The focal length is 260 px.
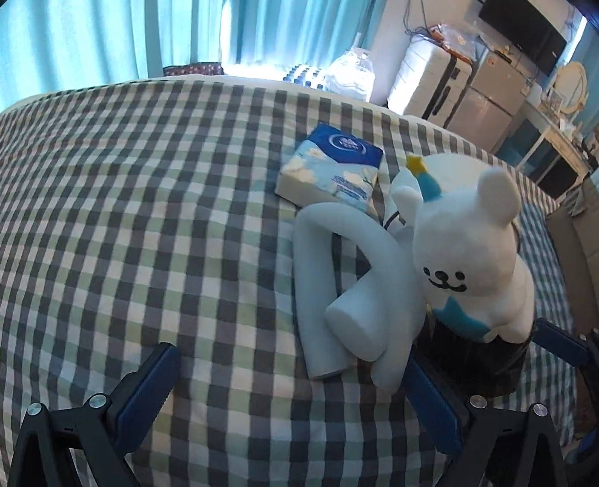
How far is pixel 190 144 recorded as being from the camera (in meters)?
0.164

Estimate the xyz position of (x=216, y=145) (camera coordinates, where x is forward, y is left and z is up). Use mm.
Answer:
(166, 55, 68)

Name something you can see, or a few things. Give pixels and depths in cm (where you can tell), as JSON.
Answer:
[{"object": "blue-and-white tissue pack", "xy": [331, 167], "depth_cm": 14.5}, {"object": "checked cloth", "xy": [127, 235], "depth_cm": 12.2}, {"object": "grey cabinet", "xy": [489, 94]}, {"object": "white suitcase", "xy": [434, 86], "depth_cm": 107.6}, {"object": "white plush bear", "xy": [468, 252], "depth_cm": 6.6}, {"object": "cardboard box", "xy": [587, 252]}]

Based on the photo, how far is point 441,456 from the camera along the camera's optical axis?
90 millimetres

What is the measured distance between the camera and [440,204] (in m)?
0.075

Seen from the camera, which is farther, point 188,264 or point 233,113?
point 233,113

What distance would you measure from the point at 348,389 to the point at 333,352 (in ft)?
0.072

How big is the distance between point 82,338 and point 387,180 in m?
0.213

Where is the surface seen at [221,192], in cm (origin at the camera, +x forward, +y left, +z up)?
(14.6, 4.5, 3.0)

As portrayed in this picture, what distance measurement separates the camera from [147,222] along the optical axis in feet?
0.420

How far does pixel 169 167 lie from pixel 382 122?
173 mm

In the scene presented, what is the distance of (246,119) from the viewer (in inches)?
7.19

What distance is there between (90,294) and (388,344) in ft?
0.470

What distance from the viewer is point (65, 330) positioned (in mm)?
89

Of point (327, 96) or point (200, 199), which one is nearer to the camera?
point (200, 199)

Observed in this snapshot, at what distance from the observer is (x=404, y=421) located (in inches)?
3.94

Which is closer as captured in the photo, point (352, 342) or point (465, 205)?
point (465, 205)

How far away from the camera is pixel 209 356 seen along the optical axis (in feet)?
0.331
